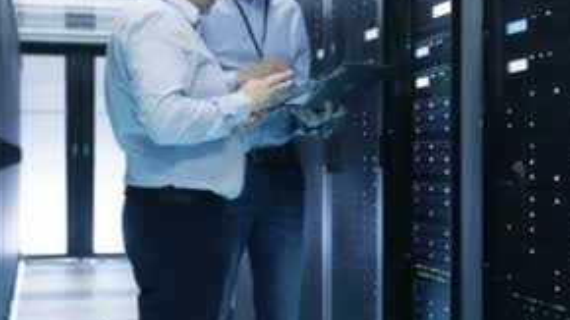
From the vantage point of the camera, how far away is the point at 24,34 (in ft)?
34.7

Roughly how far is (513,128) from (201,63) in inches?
33.9

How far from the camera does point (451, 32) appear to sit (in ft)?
7.89

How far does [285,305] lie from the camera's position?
3047 millimetres

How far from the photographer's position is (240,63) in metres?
3.08

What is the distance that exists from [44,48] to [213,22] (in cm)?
818

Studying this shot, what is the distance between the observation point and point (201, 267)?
247 centimetres

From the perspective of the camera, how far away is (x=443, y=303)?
102 inches

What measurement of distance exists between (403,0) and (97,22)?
7067 mm

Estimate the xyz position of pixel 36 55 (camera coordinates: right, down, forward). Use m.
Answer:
(-2.59, -1.09, 10.97)

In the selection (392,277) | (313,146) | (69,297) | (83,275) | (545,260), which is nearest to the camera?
(545,260)

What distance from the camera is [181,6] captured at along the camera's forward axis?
2.52m

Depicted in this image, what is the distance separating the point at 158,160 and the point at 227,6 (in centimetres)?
76

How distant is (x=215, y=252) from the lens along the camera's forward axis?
249 cm

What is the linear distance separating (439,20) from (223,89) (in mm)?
577

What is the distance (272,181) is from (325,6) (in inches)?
32.4

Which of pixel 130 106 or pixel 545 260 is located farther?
pixel 130 106

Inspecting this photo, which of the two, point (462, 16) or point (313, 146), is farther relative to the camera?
point (313, 146)

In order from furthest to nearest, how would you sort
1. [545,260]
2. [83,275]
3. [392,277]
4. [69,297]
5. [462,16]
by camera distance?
[83,275] > [69,297] > [392,277] > [462,16] > [545,260]

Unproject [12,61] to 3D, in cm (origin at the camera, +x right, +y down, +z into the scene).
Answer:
(-183, -66, 708)

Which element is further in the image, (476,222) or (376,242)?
(376,242)

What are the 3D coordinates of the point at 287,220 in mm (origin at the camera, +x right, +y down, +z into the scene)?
(10, 181, 3024)

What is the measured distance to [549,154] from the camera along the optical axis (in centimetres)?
187
